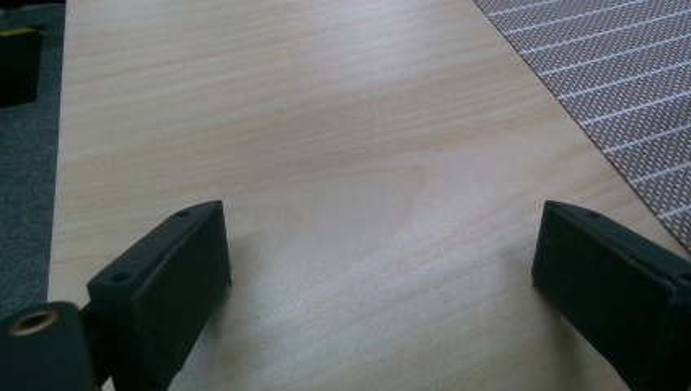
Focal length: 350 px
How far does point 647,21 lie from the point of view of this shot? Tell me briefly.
Roughly 150 millimetres from the viewpoint.
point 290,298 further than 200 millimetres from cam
No.
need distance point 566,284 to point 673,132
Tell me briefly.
Around 90 millimetres, point to point.
